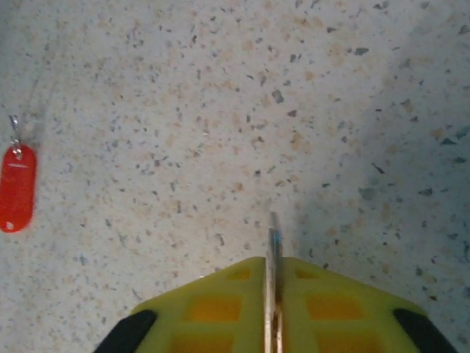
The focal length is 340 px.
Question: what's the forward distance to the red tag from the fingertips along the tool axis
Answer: 88 mm

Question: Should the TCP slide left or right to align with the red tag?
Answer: left

